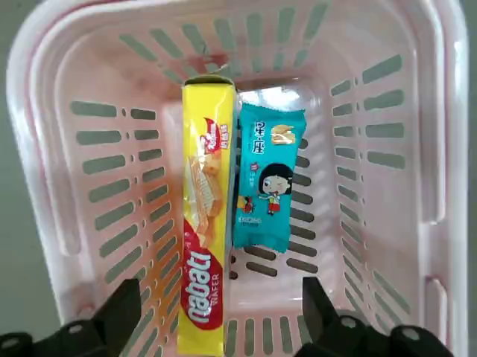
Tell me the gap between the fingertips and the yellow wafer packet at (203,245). 4.1 cm.
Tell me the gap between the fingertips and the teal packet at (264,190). 10.6 cm.
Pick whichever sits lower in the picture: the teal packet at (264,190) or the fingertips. The fingertips.
